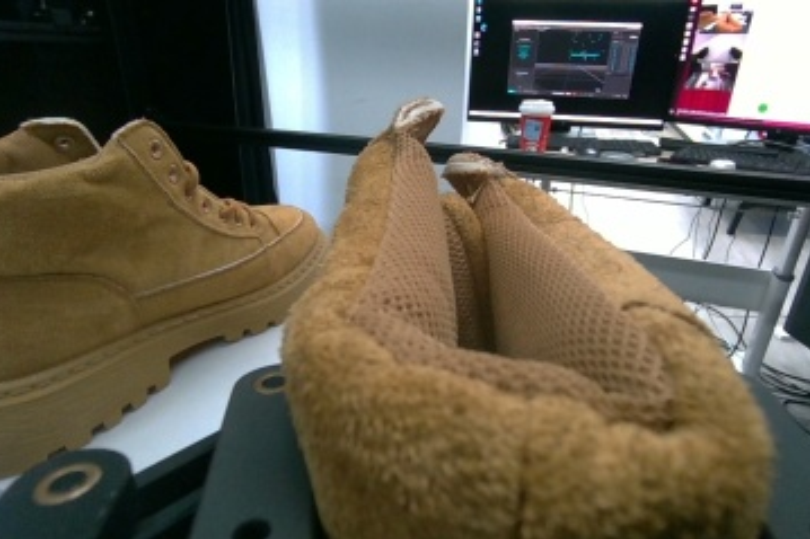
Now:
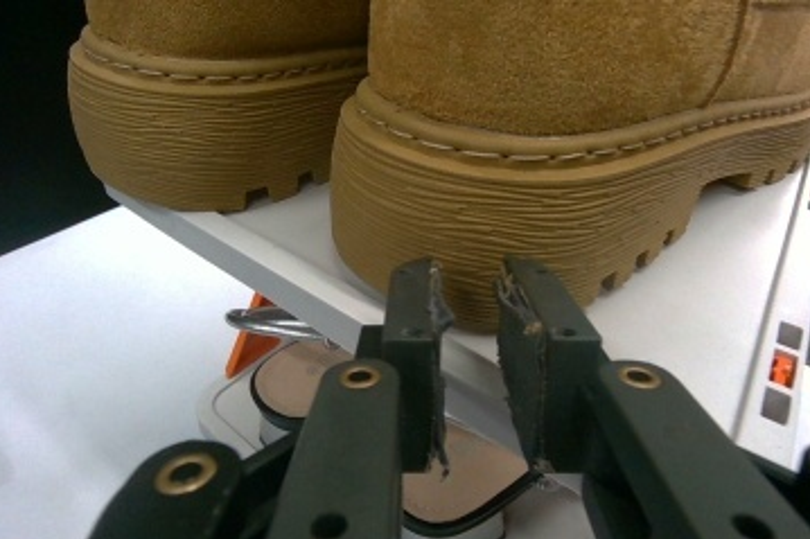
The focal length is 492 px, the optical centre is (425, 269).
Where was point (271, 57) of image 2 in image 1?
[62, 364]
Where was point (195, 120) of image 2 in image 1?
[3, 421]
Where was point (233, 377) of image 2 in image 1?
out of view
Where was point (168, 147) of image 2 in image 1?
out of view
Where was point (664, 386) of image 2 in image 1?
on the gripper
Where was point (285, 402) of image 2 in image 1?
out of view
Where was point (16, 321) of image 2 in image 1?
out of view
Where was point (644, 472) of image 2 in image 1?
on the gripper
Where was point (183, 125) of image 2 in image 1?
out of view
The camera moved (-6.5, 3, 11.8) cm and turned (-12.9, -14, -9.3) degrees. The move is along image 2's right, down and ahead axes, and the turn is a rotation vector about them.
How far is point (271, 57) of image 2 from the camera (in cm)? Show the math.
In image 1: (62, 364)
Lens distortion: small
With the camera's turn undone = (62, 364) rotated by (12.9, 14, 9.3) degrees = (223, 204)
Disparity in y = 204 - 57 = 147 px
Pixels from centre = 204 - 269 = -65 px
Depth = (focal length · move down - pixels from centre · move ahead) / disparity = (492 · 3 - (-65) · 11.8) / 147 = (1476 - (-767)) / 147 = 2243 / 147 = 15.3 cm
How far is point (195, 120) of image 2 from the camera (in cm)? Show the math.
In image 1: (3, 421)
Lens distortion: small
With the camera's turn undone = (3, 421) rotated by (12.9, 14, 9.3) degrees = (179, 243)
Disparity in y = 243 - 120 = 123 px
Pixels from centre = 243 - 269 = -26 px
Depth = (focal length · move down - pixels from centre · move ahead) / disparity = (492 · 3 - (-26) · 11.8) / 123 = (1476 - (-306.8)) / 123 = 1782.8 / 123 = 14.5 cm
